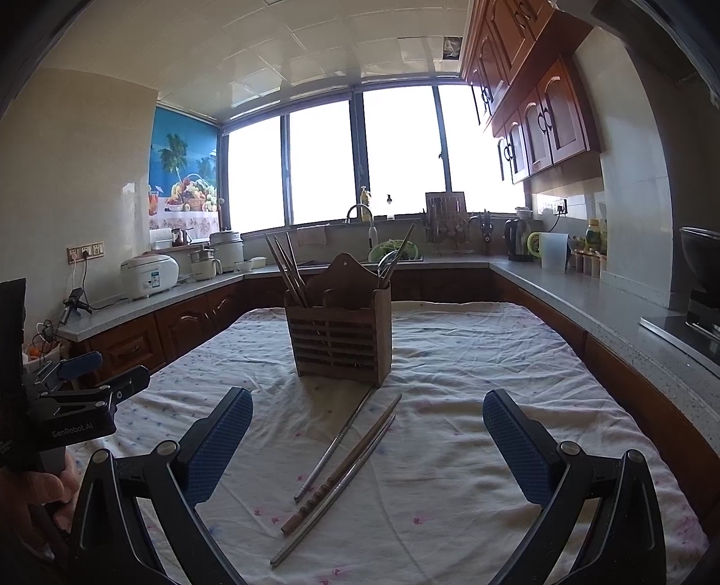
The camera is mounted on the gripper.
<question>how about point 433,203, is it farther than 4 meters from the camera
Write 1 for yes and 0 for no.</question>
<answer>0</answer>
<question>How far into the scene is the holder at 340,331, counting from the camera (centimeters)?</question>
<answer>38.6 centimeters</answer>
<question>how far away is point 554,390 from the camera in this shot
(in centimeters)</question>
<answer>30.5 centimeters</answer>
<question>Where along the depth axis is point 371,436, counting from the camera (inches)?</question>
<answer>11.2 inches</answer>
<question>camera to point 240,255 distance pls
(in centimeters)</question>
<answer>189.9 centimeters</answer>
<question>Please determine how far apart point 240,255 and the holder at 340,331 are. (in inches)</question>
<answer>71.3 inches</answer>
